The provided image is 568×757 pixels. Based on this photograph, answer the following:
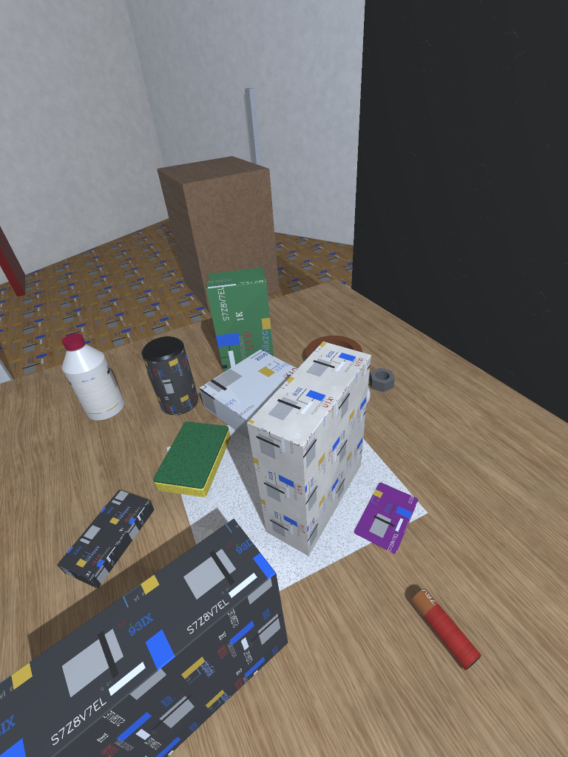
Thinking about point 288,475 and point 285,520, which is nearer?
point 288,475

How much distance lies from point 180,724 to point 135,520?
0.739 ft

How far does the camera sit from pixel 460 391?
0.66 meters

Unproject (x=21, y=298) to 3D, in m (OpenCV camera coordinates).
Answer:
(-1.829, -0.558, 2.699)

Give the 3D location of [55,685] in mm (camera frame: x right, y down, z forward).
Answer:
(-146, 196, 248)

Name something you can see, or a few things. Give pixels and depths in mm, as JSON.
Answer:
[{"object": "box", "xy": [106, 538], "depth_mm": 470}]

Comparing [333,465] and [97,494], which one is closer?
[333,465]

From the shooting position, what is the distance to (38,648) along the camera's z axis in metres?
0.40

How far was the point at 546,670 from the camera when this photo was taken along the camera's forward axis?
36.2cm

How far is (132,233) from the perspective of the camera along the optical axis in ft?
11.92

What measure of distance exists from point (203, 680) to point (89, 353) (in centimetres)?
48.0

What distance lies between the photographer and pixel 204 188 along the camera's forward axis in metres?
1.96

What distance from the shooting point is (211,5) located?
8.726 feet

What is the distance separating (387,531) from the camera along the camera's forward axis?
0.48 m

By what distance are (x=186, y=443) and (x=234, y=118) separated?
3.25m

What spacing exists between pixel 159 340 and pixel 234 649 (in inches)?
17.67

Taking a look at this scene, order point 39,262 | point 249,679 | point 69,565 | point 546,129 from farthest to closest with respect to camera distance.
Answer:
point 39,262, point 546,129, point 69,565, point 249,679

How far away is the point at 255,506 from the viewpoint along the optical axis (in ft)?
1.69
